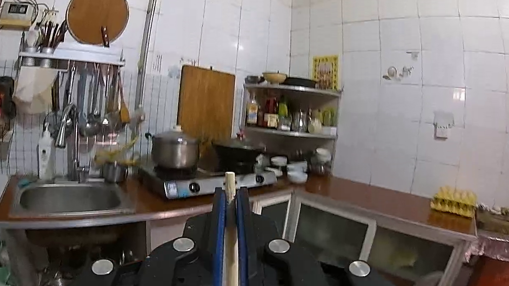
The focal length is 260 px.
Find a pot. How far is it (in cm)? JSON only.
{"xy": [175, 149], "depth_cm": 120.5}
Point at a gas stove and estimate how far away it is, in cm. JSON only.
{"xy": [170, 183], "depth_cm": 107.5}
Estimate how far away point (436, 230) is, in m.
0.834
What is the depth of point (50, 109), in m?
1.091
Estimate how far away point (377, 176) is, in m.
1.629
